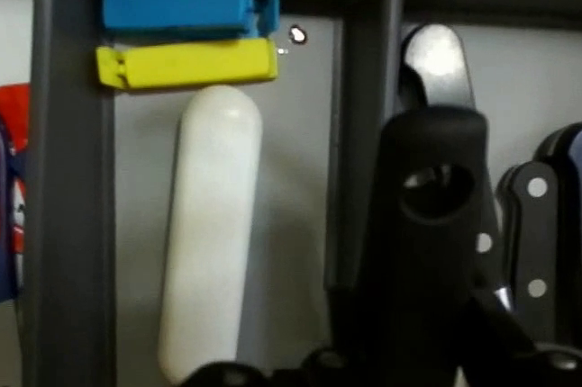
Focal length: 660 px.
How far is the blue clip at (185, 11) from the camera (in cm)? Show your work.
Real size ≈ 6.0 cm
Endpoints: (103, 13), (278, 9)
Size in pixels = sqrt((278 - 103)^2 + (13 - 9)^2) = 175 px
Distance = focal length * real size / size in pixels = 660 * 6.0 / 175 = 22.6 cm
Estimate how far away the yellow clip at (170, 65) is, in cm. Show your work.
Real size ≈ 6.3 cm
Endpoints: (99, 69), (277, 59)
Size in pixels = sqrt((277 - 99)^2 + (69 - 59)^2) = 178 px
Distance = focal length * real size / size in pixels = 660 * 6.3 / 178 = 23.4 cm
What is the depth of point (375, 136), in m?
0.230
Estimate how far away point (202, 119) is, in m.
0.234
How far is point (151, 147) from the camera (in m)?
0.250
